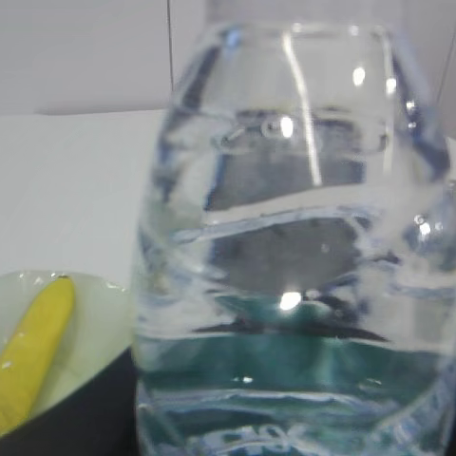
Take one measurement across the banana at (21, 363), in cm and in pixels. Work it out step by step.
Physical size ≈ 3.7 cm
Edge pixels: (2, 353), (45, 376)
Size in the image = sqrt((45 - 2)^2 + (376 - 353)^2) = 49 px
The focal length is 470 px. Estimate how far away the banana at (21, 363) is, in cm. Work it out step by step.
Distance from the camera = focal length * physical size / size in the image = 470 * 3.7 / 49 = 35.5 cm
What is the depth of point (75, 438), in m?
0.065
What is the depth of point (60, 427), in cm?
6.8
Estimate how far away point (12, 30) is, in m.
0.837
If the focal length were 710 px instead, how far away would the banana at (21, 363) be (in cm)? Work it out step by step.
Distance from the camera = focal length * physical size / size in the image = 710 * 3.7 / 49 = 53.6 cm
